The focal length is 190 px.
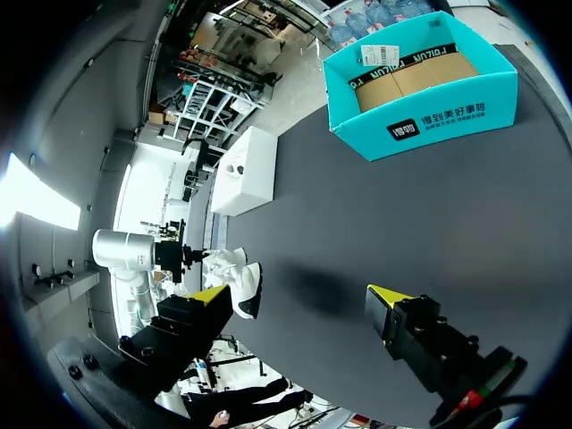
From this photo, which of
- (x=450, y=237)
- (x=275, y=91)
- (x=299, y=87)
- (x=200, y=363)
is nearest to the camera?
(x=450, y=237)

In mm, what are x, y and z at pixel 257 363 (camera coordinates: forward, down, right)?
(1944, 1931, -560)

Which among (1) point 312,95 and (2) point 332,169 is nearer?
(2) point 332,169

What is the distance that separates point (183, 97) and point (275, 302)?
396.7 centimetres

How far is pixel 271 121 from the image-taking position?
269.1cm

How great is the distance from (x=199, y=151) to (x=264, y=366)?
3.762 meters

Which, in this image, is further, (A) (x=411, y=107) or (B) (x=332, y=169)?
(B) (x=332, y=169)

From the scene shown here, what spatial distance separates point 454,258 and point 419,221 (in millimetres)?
107

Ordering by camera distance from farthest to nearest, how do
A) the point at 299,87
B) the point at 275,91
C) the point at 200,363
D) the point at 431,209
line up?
the point at 275,91 → the point at 299,87 → the point at 200,363 → the point at 431,209

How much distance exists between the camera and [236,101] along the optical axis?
285.4cm

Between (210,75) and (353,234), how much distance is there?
3.326m

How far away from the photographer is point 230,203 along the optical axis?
74.7cm

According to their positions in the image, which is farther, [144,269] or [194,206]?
[194,206]

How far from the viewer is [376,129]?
302 millimetres

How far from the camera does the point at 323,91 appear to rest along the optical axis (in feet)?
6.114

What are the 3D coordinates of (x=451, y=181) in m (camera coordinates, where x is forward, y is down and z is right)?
(0.273, -0.075, 0.299)

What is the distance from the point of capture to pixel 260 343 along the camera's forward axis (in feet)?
2.135

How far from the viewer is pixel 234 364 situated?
245.9 centimetres

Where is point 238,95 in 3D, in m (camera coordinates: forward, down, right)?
(2.691, -2.237, -1.095)

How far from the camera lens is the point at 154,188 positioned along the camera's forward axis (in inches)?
139.86

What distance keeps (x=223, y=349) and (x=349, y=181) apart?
3850mm

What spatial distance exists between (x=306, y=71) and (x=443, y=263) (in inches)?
123.74

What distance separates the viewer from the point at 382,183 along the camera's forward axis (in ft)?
1.302
